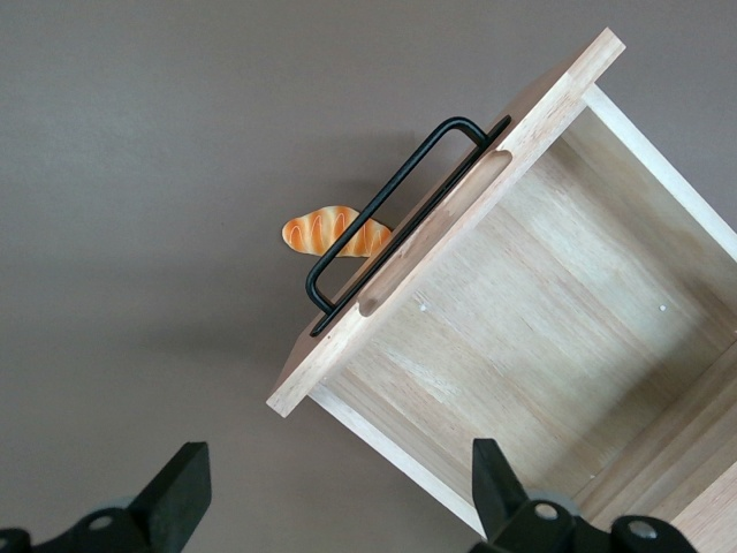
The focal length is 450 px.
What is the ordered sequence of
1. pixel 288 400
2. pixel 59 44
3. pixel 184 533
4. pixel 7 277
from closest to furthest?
pixel 184 533 < pixel 288 400 < pixel 59 44 < pixel 7 277

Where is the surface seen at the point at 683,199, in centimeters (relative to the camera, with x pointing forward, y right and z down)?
(30.1, 21.1, -5.6)

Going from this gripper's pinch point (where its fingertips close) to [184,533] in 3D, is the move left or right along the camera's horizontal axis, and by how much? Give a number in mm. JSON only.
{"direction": "left", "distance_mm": 40}

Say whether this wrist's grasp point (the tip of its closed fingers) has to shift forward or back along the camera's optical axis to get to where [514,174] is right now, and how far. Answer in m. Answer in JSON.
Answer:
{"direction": "forward", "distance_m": 0.105}

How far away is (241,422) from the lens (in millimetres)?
612

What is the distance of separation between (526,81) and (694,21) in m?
0.210

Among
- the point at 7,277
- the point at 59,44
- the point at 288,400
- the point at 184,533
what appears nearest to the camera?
the point at 184,533

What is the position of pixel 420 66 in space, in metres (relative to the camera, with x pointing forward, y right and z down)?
(0.537, 0.059, -0.262)

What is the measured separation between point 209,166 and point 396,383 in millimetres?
359

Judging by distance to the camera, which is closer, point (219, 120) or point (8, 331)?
point (219, 120)

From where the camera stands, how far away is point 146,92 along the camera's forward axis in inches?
21.02

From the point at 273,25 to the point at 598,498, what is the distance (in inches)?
23.18

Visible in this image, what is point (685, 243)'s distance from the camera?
34.3 cm

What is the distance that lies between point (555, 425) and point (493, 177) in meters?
0.253

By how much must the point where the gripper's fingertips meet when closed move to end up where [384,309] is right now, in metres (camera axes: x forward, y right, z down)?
(0.116, 0.020, -0.036)

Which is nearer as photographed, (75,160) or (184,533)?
(184,533)

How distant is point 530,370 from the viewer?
395 millimetres

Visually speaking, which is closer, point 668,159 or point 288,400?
point 288,400

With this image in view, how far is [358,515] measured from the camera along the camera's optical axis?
644mm

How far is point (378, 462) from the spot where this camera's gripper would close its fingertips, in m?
0.507

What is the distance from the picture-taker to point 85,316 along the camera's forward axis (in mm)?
581

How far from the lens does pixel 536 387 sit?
398 millimetres

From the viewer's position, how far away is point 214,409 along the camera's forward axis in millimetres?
608

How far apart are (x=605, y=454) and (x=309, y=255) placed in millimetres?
389

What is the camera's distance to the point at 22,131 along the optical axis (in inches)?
21.23

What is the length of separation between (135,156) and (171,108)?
7.3 cm

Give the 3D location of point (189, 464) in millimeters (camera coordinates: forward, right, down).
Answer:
(129, -53, 53)
